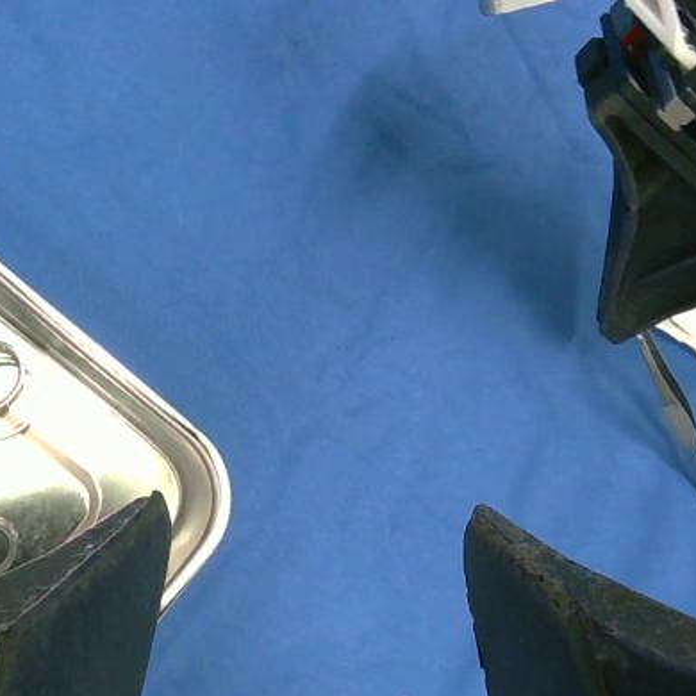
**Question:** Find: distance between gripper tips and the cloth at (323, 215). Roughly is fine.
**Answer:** 188 mm

